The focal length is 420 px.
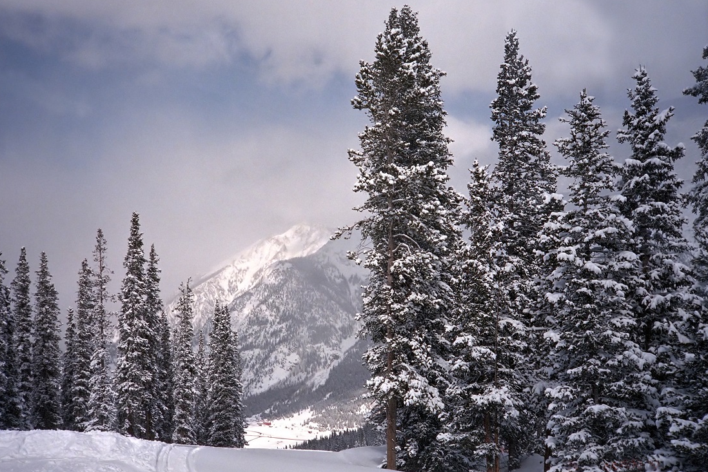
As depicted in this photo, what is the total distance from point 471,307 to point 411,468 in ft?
27.1

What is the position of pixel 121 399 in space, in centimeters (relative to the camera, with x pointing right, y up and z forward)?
(-1685, -1183, 3011)

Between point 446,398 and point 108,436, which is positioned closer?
point 108,436

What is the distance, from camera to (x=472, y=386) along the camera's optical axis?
18616mm

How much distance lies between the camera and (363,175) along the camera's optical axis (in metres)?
17.8

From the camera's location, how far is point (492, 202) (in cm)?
2128

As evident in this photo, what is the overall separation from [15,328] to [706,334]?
46.8 meters

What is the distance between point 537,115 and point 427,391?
15.8m

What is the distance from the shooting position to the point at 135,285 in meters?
31.2

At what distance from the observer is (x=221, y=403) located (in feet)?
131

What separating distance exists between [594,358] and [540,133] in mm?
12200

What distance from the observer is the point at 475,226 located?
1985cm

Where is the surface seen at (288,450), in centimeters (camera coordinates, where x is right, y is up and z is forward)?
(-363, -1187, 2330)

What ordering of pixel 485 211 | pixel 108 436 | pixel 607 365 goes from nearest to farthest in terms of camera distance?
pixel 108 436 → pixel 607 365 → pixel 485 211

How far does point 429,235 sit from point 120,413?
2723cm

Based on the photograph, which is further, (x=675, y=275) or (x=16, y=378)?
(x=16, y=378)

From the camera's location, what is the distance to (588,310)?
16.8 m

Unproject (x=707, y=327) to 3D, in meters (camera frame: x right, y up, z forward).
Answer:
(11.53, -3.00, 14.16)

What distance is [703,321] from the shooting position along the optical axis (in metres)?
14.7

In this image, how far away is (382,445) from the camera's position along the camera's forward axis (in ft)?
91.4

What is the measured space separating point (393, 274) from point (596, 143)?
34.1 ft

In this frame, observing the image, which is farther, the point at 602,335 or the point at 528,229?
the point at 528,229

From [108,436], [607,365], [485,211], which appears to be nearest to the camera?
[108,436]
